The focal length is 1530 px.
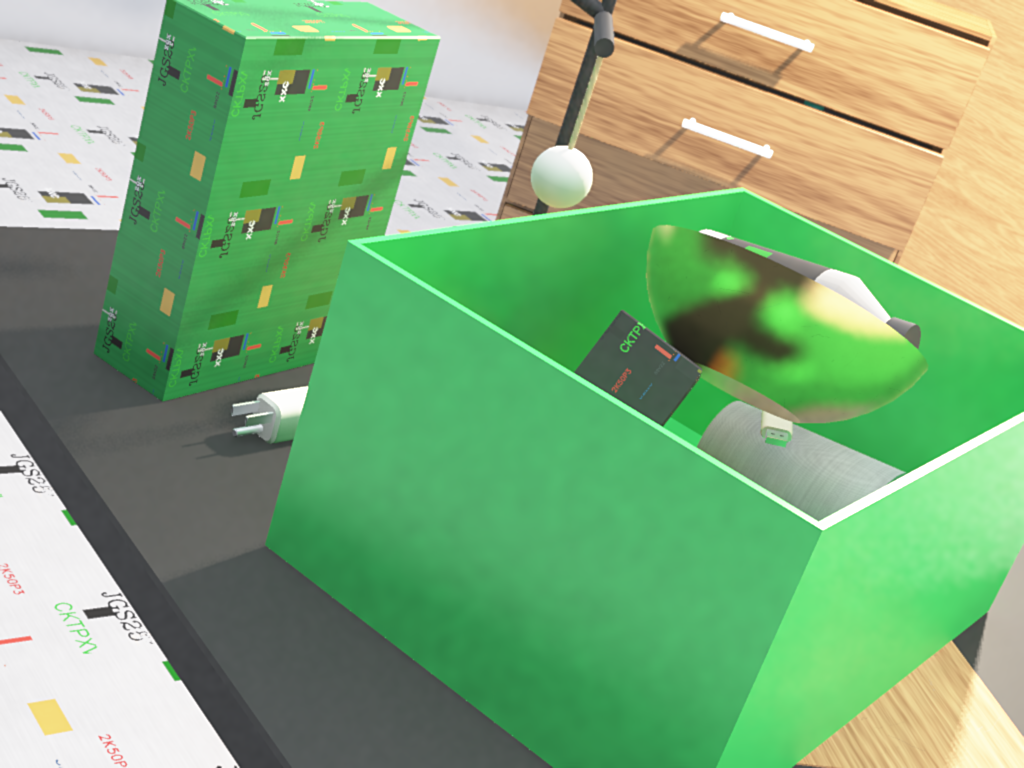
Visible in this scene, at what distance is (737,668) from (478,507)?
13.9 cm

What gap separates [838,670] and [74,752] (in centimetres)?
100.1

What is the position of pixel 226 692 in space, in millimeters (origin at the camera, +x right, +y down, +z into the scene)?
(-125, 135, 672)

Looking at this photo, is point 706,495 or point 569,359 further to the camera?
point 569,359

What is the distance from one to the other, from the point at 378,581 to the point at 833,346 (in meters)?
0.26

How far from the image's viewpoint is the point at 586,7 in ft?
3.39

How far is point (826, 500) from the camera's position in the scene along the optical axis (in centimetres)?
87.2

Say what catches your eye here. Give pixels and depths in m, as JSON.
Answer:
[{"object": "bowl", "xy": [773, 331], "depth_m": 0.777}, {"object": "ball", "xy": [561, 177], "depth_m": 0.975}]

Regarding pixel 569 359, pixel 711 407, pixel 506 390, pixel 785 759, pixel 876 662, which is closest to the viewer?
pixel 506 390

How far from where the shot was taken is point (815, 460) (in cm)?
88.8

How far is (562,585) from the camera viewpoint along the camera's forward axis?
66.5cm

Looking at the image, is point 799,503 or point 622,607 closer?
point 622,607

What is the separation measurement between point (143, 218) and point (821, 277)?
14.82 inches

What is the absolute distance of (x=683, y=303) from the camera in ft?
2.65

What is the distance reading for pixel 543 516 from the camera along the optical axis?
0.67m

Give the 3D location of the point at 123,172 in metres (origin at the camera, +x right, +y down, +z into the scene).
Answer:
(-0.741, -0.403, 2.920)

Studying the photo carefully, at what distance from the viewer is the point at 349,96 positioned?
0.88 metres

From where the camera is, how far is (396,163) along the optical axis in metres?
0.95
